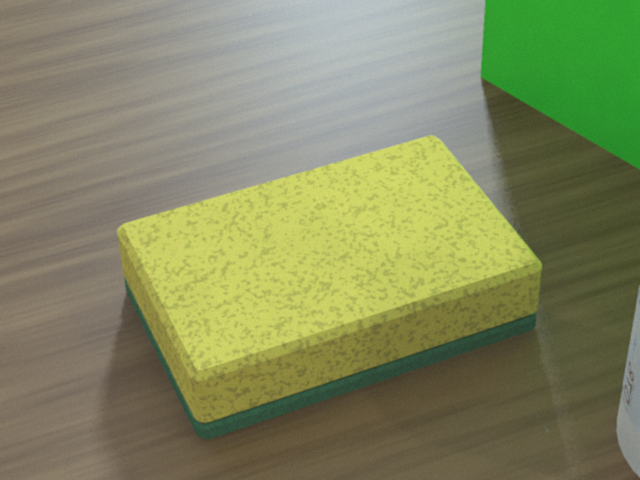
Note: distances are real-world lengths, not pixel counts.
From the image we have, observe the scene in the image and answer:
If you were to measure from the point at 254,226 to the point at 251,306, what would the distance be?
34mm

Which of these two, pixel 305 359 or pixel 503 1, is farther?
pixel 503 1

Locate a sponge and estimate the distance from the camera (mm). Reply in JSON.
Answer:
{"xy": [325, 283], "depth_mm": 414}

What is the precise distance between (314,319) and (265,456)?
0.130ft

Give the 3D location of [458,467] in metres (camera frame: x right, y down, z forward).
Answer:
(0.037, 0.062, 0.397)

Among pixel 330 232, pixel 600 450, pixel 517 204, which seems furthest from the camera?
pixel 517 204

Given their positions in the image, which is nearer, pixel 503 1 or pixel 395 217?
pixel 395 217

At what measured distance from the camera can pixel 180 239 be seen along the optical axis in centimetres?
42.9

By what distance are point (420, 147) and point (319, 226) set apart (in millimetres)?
49

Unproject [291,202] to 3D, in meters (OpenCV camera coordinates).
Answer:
(-0.009, -0.011, 0.441)

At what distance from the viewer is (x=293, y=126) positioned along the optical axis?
51.3 centimetres

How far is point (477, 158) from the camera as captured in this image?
0.50 metres

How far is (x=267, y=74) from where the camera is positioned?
1.761 feet

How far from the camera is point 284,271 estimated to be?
0.42 meters

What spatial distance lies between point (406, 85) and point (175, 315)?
16.2cm

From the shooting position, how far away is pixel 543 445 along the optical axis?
40.3cm

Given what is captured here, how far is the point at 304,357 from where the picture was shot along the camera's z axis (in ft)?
1.31

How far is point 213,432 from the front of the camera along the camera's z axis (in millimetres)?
404
